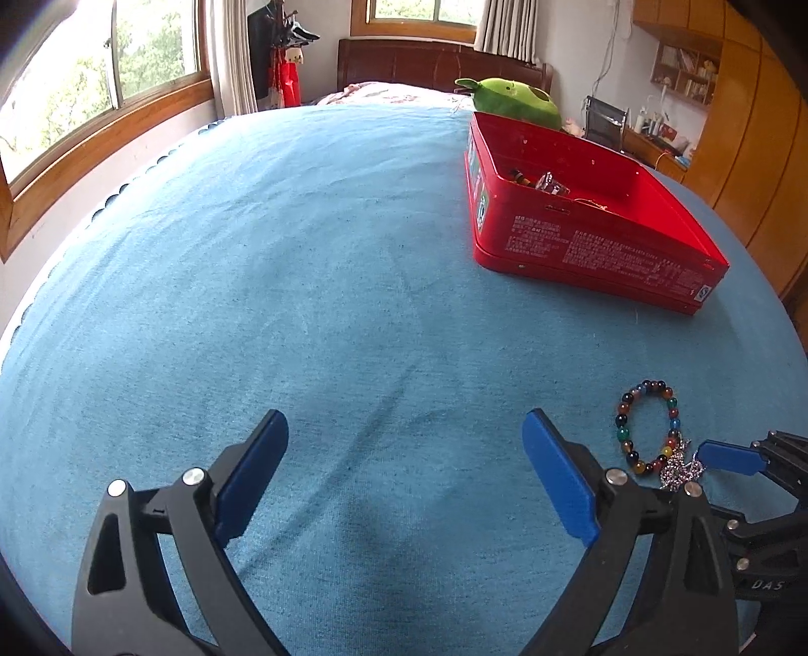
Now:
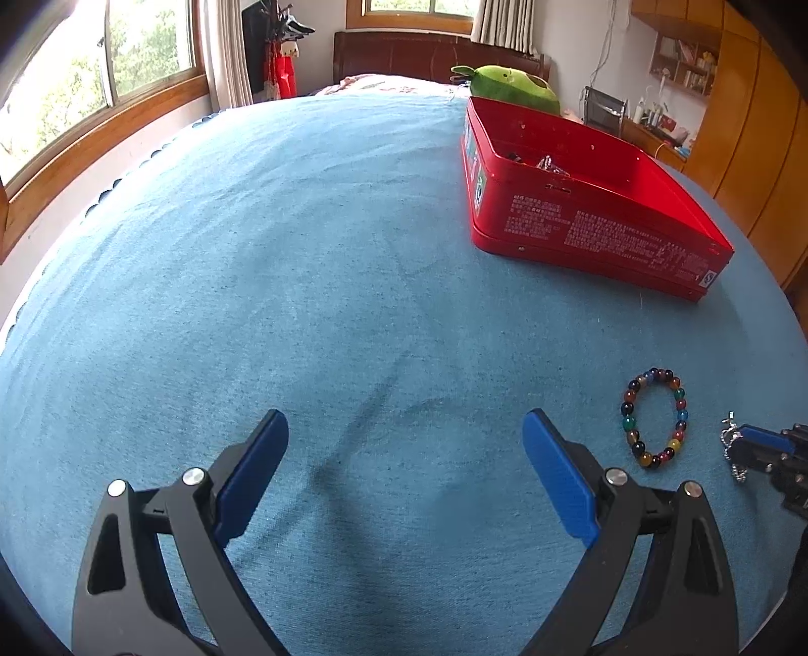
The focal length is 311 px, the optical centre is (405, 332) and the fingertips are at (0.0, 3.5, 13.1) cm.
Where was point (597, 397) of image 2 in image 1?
[591, 409]
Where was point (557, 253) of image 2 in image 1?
[556, 271]
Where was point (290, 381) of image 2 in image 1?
[302, 393]
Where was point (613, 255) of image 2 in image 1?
[610, 271]
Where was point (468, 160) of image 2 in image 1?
[471, 178]
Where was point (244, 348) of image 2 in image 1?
[257, 360]
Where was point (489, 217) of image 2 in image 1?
[491, 236]
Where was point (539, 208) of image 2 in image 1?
[539, 228]
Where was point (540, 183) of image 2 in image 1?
[540, 205]
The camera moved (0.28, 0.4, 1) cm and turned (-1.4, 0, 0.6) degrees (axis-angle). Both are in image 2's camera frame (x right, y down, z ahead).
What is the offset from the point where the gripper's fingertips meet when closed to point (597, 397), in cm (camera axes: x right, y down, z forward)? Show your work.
Match in image 1: (591, 409)
Lens distortion: too large to triangulate
Depth ≈ 14.1 cm
Right of the camera ≈ 10.3 cm
Down from the camera ≈ 3.5 cm
From the fingertips = (right, down, depth) − fingertips = (10.3, 3.5, 14.1) − (0.0, 3.5, 13.1) = (10.3, 0.0, 1.0) cm
Would closing now pinch that exact spot? no
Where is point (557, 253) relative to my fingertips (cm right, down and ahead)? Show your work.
Match in image 1: (556, 271)
Lens distortion: too large to triangulate
Depth ≈ 19.2 cm
Right of the camera ≈ 10.5 cm
Down from the camera ≈ -5.5 cm
From the fingertips = (right, down, depth) − fingertips = (10.5, -5.5, 19.2) − (0.0, 3.5, 13.1) = (10.5, -9.0, 6.1) cm
Would closing now pinch that exact spot? no
